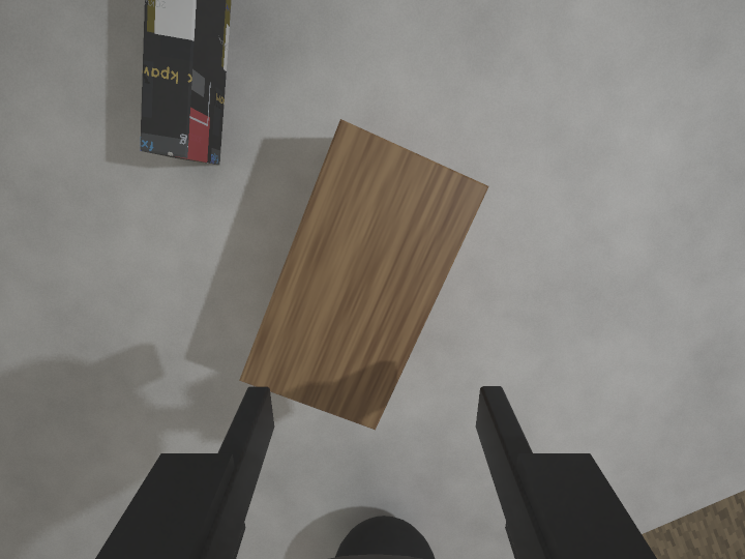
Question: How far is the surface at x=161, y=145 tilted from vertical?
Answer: Approx. 90 deg

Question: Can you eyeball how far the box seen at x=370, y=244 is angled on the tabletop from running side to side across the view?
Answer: Approx. 67 deg

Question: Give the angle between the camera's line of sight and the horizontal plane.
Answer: Approx. 78 deg

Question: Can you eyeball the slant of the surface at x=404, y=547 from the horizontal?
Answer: Approx. 77 deg

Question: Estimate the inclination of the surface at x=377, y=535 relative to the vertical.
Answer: Approx. 2 deg

